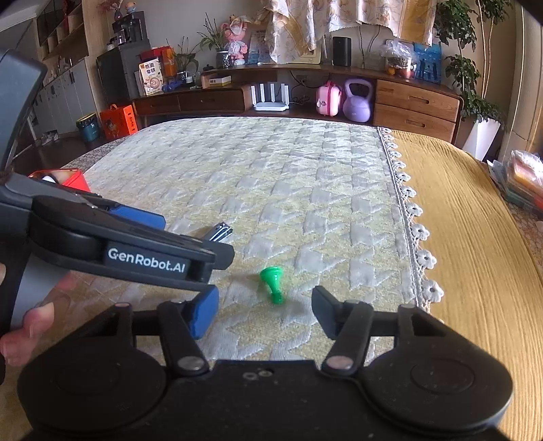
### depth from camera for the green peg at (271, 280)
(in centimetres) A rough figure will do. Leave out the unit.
17

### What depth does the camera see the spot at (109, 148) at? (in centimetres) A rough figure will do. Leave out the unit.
47

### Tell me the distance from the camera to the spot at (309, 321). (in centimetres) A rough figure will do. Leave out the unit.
16

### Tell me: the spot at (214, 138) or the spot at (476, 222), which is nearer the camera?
spot at (476, 222)

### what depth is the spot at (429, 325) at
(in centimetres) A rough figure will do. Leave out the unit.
7

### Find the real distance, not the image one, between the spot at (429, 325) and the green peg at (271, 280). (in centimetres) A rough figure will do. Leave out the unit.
12

